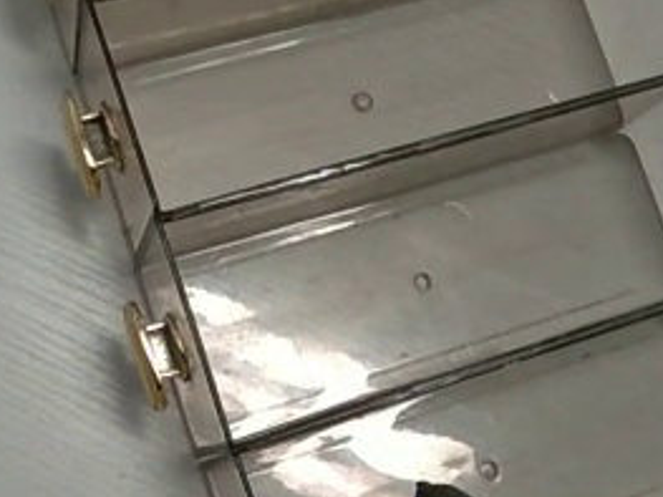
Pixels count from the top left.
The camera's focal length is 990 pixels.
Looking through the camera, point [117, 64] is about 397 millimetres away.
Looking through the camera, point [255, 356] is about 384 millimetres away.
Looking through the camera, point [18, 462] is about 348 millimetres away.
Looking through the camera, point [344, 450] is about 385 millimetres away.
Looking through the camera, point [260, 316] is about 388 millimetres away.
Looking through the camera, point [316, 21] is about 427 millimetres away.
